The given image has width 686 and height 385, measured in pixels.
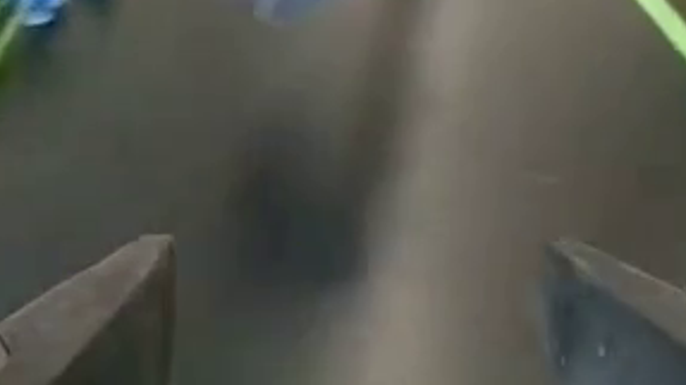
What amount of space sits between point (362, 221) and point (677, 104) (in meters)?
0.223

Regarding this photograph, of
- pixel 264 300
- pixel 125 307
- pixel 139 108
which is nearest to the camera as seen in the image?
pixel 125 307

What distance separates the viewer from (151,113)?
1.466 feet

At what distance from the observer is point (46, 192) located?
41.0 cm

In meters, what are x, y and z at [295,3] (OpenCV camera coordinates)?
(-0.022, -0.084, 0.340)

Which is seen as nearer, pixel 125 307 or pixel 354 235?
pixel 125 307

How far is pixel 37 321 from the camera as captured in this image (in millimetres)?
75

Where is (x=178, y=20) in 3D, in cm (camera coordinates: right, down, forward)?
(-10.8, -11.2, 49.4)

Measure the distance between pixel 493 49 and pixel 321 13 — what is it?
11.5 cm

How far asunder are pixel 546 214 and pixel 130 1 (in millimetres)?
296

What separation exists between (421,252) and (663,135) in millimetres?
176

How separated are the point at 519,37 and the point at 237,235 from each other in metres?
0.239

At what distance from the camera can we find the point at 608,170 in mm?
456

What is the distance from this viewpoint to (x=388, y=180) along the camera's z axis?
43.6cm

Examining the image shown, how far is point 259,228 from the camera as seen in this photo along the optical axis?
0.410 m

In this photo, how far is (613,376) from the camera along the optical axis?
8.9cm

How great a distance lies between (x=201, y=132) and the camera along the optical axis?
1.450 ft

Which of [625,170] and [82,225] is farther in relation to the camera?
[625,170]

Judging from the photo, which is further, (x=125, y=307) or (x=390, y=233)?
(x=390, y=233)

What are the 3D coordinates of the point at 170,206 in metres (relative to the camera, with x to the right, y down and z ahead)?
(-0.093, 0.008, 0.412)

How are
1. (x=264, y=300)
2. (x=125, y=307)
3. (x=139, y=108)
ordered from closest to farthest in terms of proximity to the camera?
(x=125, y=307) < (x=264, y=300) < (x=139, y=108)

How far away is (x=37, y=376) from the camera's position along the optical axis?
0.212ft

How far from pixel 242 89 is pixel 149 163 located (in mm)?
76
